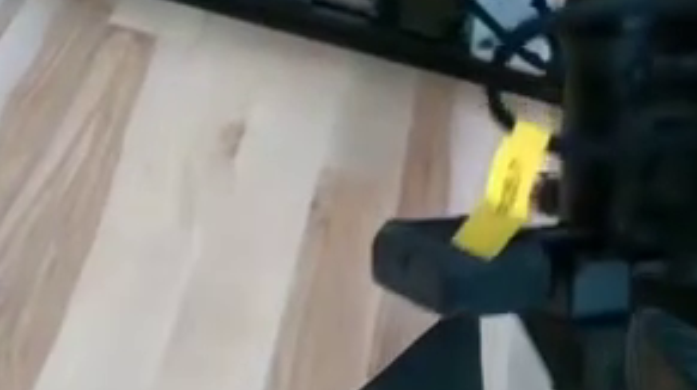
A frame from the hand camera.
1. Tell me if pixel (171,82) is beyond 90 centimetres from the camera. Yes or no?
no
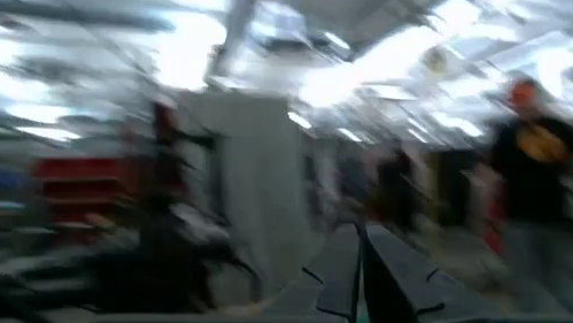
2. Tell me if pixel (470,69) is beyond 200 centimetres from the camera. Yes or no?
yes
